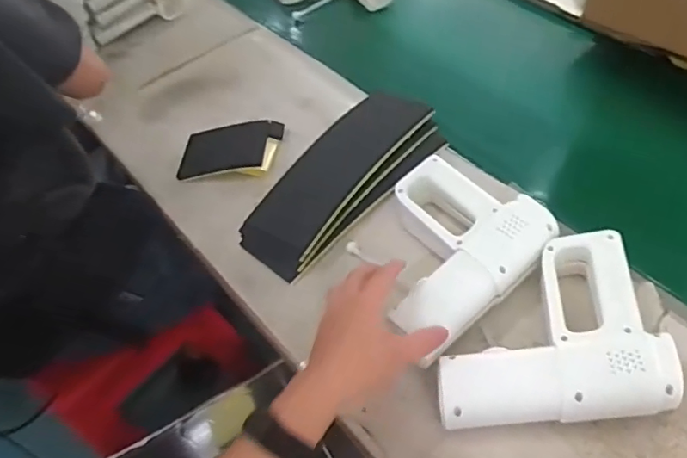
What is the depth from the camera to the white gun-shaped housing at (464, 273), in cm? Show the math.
Opposite edges: (395, 324), (536, 199)
True span parallel to the image plane ≈ 20.8 cm
Span in the image = √((536 - 395)² + (324 - 199)²) = 188 px
Focal length ≈ 530 px
Distance from the camera = focal length · true span / span in the image = 530 · 20.8 / 188 = 58.6 cm
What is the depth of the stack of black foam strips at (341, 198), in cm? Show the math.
Opposite edges: (257, 259), (424, 104)
True span parallel to the image plane ≈ 29.7 cm
Span in the image = √((424 - 257)² + (259 - 104)²) = 228 px
Distance from the camera = focal length · true span / span in the image = 530 · 29.7 / 228 = 69.0 cm
